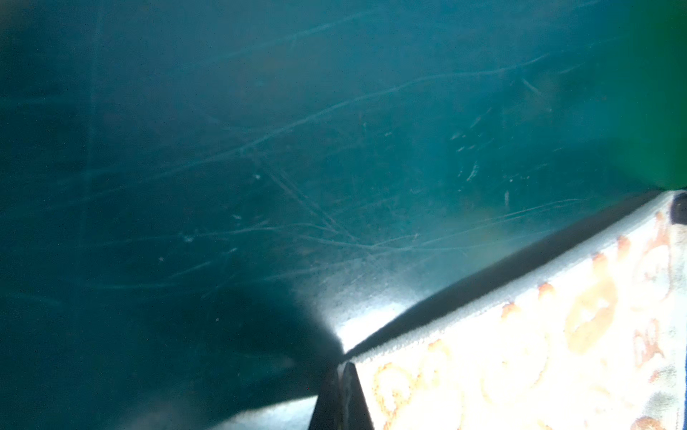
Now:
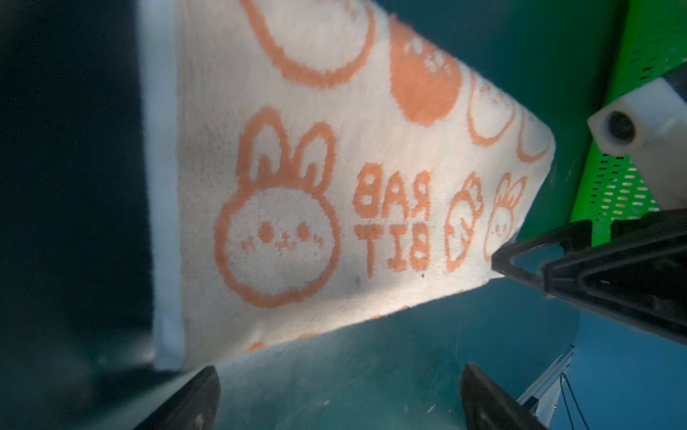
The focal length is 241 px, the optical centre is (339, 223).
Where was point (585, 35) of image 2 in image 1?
out of view
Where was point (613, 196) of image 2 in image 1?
out of view
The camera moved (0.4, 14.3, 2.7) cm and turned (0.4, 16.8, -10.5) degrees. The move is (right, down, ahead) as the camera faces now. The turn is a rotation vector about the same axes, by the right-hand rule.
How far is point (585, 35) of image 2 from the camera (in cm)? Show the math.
In image 1: out of view, so can't triangulate
Estimated depth ≈ 21.9 cm
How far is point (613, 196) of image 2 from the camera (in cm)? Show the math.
In image 1: out of view, so can't triangulate
Estimated depth ≈ 26.9 cm
